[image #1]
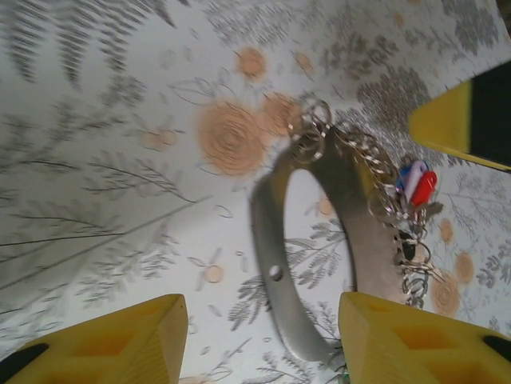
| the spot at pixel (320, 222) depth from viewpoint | 20.7 centimetres. |
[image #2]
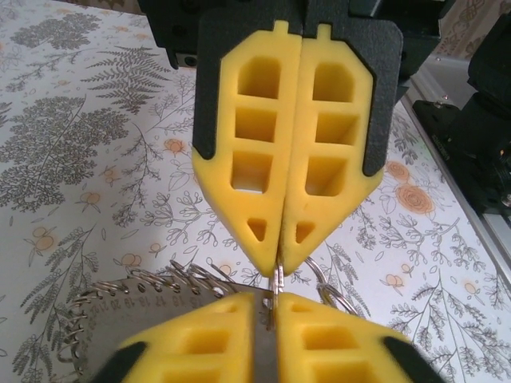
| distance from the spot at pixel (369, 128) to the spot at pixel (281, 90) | 2.5 centimetres. |
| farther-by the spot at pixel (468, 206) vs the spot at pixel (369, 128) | 24.3 centimetres. |
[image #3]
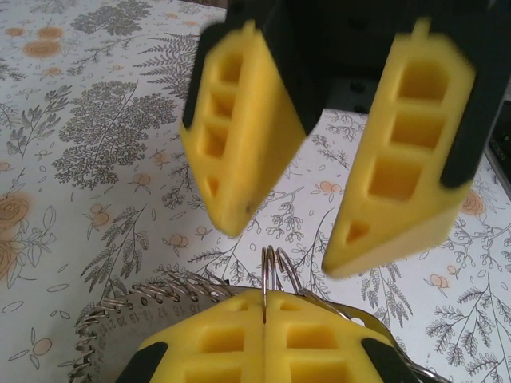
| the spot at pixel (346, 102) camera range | 13.4 centimetres. |
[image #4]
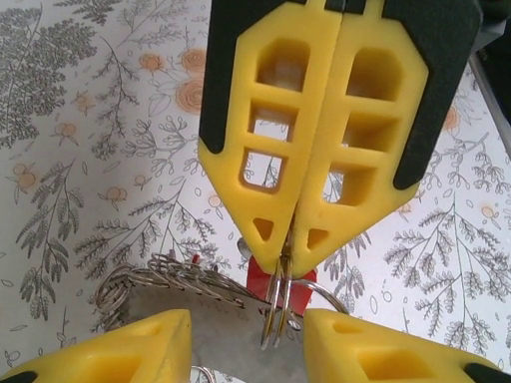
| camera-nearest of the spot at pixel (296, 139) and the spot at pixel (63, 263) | The spot at pixel (296, 139). |
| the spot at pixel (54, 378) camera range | 6.2 centimetres. |
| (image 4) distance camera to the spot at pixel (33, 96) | 29.5 centimetres. |
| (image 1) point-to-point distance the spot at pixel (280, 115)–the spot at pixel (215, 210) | 8.0 centimetres. |
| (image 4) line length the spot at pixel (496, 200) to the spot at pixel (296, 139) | 27.6 centimetres. |
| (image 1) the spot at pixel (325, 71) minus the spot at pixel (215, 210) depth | 6.4 centimetres. |
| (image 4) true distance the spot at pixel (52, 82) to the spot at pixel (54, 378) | 30.0 centimetres. |
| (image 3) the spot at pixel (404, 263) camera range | 24.6 centimetres. |
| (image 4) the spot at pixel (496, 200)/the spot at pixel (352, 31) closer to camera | The spot at pixel (352, 31). |
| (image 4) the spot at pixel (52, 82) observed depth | 30.4 centimetres. |
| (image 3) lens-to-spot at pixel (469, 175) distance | 6.6 centimetres. |
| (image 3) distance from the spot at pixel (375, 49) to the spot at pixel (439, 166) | 5.7 centimetres. |
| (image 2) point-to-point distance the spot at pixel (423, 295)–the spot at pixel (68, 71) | 43.6 centimetres. |
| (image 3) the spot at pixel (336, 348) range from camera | 6.3 centimetres. |
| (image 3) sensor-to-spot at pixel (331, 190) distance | 28.6 centimetres. |
